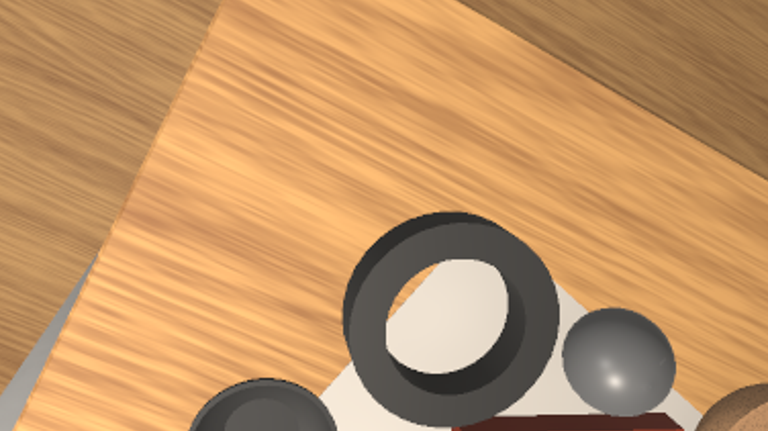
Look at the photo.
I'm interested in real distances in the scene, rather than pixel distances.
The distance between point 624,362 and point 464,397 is 8 cm.
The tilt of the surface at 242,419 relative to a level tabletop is 2°.
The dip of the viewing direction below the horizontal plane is 71°.
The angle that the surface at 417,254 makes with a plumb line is 90°.
